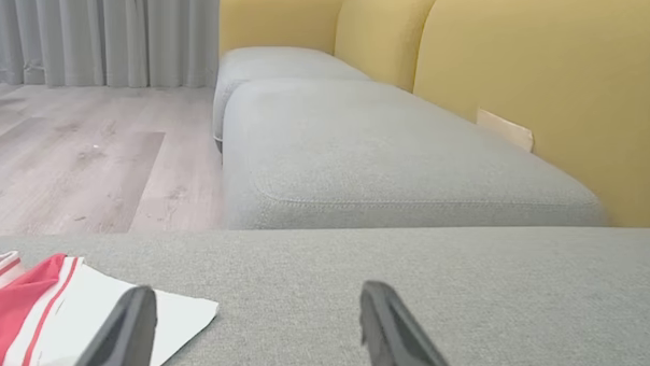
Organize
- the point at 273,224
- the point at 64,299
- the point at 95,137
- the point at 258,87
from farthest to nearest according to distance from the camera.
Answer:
the point at 95,137, the point at 258,87, the point at 273,224, the point at 64,299

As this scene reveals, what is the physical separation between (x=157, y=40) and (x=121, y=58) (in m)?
0.292

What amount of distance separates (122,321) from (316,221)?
649mm

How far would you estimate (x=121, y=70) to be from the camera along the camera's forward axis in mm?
3741

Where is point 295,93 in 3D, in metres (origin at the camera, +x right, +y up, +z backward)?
(-0.080, 0.230, -1.406)

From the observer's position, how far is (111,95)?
3394mm

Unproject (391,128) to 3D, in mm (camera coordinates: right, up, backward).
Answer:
(122, 101, -1046)

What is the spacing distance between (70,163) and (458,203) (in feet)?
5.378

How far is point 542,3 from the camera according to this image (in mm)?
1165

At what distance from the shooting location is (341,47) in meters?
2.793

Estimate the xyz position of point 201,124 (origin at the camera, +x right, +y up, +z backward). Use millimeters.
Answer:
(-638, 303, -2722)

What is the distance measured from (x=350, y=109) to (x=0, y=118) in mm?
2237

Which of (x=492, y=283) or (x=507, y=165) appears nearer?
(x=492, y=283)

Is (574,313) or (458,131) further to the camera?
(458,131)

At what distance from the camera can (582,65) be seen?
1.008 meters

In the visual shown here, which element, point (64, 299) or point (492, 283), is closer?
point (64, 299)

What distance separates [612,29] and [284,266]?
30.87 inches

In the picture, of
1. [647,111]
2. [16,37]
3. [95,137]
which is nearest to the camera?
[647,111]

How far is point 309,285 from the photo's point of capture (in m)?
0.401

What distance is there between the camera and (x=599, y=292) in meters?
0.429

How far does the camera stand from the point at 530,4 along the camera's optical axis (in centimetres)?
120.9

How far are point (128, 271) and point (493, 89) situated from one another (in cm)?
109.2

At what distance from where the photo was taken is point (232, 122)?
1.341 metres
